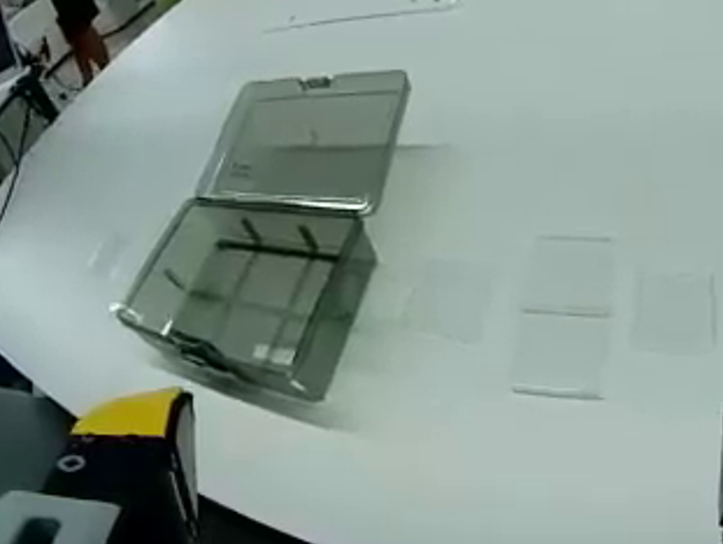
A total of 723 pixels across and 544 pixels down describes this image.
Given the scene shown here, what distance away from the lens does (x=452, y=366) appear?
0.280m

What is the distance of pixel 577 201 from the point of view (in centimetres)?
31.4

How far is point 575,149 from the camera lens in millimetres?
341

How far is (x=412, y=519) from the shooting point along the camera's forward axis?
0.771 feet

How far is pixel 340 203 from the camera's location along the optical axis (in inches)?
13.29

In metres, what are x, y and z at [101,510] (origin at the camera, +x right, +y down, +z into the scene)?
(-0.047, 0.043, 0.071)

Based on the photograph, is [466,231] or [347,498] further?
[466,231]

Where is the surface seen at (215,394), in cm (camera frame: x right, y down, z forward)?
(-10.2, 8.6, 32.2)

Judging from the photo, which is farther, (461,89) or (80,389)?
(461,89)

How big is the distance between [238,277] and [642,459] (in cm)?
30.3

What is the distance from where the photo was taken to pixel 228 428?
30.3cm

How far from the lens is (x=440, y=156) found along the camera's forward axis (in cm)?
38.5

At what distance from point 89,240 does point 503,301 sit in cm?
44.1

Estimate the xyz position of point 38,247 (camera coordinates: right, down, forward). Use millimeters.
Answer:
(-415, -10, 529)

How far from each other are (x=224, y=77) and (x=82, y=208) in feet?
0.854

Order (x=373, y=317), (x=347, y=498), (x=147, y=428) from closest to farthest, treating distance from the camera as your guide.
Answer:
(x=147, y=428)
(x=347, y=498)
(x=373, y=317)

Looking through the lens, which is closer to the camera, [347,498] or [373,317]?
[347,498]

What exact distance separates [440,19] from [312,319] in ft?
1.442

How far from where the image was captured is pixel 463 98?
1.383 ft

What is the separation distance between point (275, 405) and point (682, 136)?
0.354 meters

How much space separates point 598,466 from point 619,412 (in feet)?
0.103

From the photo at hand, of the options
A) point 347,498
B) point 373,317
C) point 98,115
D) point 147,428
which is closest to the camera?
point 147,428

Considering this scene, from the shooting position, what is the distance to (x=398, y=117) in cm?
34.0
